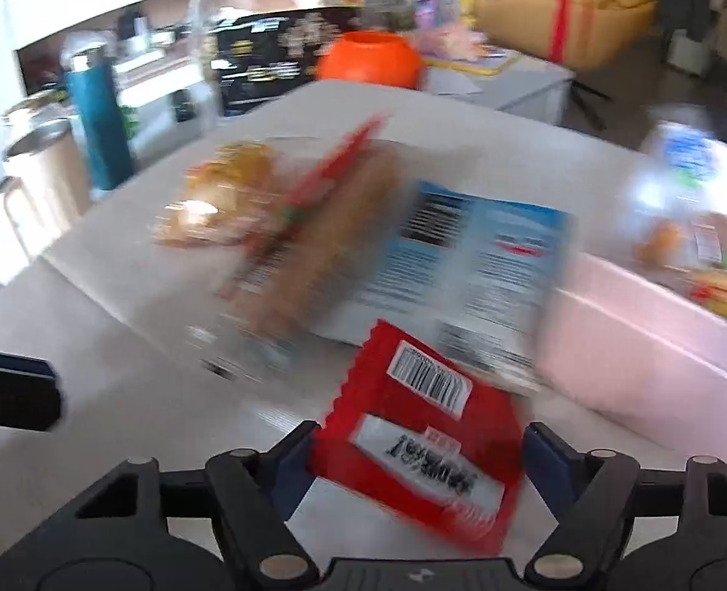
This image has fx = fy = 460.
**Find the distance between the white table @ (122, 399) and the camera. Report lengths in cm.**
Roughly 18.1 centimeters from the viewpoint.

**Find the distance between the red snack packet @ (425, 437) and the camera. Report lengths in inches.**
It's roughly 4.6 inches from the lens.

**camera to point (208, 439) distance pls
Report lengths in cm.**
The camera is 16.7 centimeters from point (208, 439).

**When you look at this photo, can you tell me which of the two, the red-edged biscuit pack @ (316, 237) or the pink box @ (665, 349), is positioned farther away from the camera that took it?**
The red-edged biscuit pack.

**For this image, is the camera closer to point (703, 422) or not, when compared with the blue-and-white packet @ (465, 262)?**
Yep.

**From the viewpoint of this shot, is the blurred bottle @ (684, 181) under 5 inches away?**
Nope.

